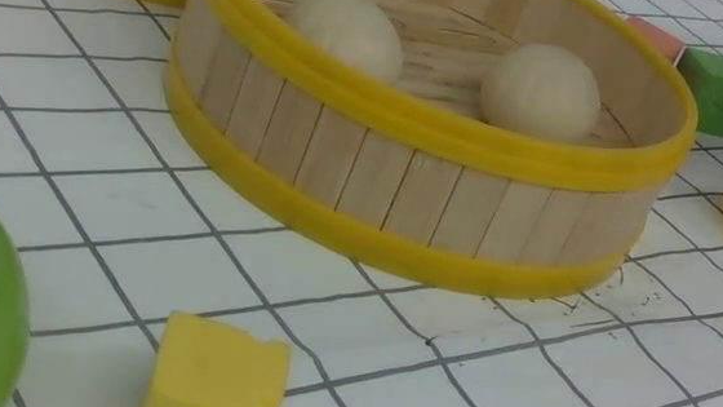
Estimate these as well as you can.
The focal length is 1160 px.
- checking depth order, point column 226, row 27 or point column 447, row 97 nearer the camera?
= point column 226, row 27
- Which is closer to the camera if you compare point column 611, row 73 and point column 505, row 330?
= point column 505, row 330
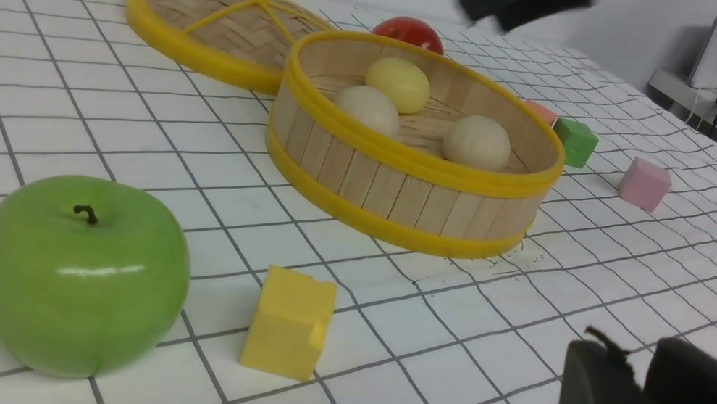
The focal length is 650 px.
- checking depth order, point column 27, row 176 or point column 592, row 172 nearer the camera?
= point column 27, row 176
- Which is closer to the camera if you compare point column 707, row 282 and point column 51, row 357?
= point column 51, row 357
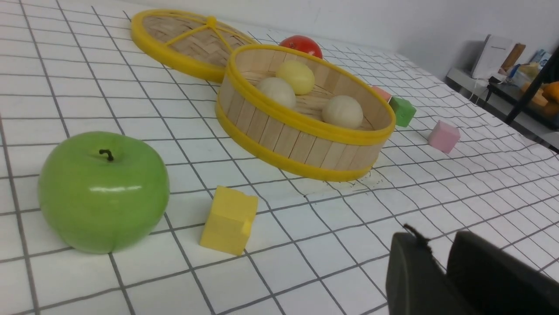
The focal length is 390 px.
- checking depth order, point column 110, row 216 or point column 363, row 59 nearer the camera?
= point column 110, row 216
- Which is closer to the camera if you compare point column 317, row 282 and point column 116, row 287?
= point column 116, row 287
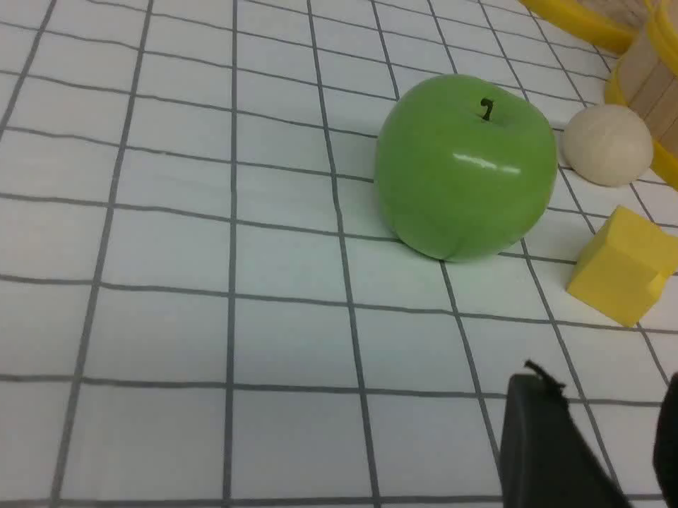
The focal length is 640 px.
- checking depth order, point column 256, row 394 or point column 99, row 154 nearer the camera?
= point column 256, row 394
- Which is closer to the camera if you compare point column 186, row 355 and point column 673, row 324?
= point column 186, row 355
